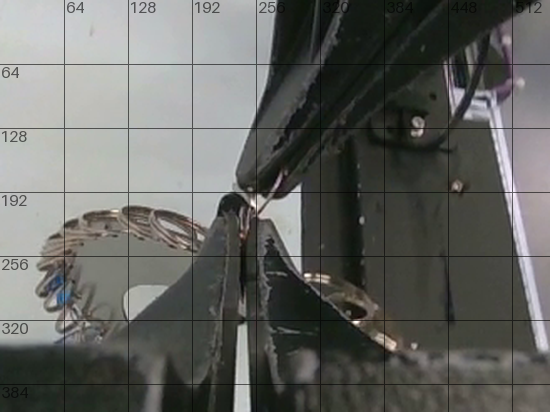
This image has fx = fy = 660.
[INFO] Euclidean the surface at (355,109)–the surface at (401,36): 2 centimetres
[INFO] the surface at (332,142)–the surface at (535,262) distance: 37 centimetres
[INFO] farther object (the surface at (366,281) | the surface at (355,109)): The surface at (366,281)
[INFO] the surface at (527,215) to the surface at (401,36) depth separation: 36 centimetres
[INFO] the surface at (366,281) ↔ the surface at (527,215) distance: 15 centimetres
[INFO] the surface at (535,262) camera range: 48 centimetres
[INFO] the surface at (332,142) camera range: 16 centimetres
